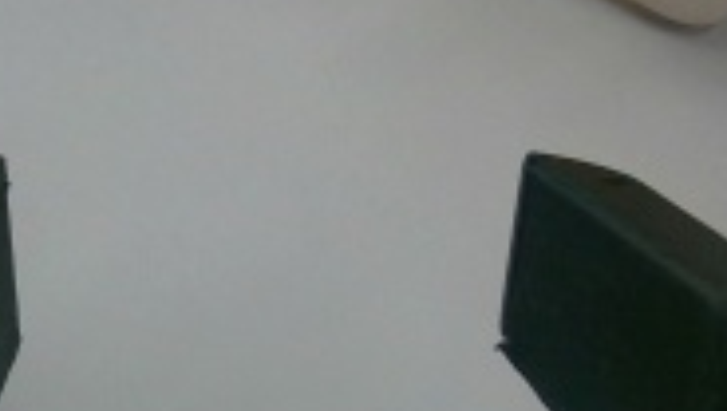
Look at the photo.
Along the camera's viewing axis, the point at (17,120) is 0.257 m out.
The camera is separated from the point at (649,183) by 0.326 m.
The distance between the camera and the point at (175,357) comes out to 0.215 m.
The point at (468,385) sits 0.237 m from the camera.
The distance separating the point at (468,175) and the point at (246,290) is roughly 0.097 m.
The point at (468,175) lies at roughly 0.300 m from the camera.
Of the point at (614,337) and the point at (246,290), the more distant from the viewpoint is the point at (246,290).
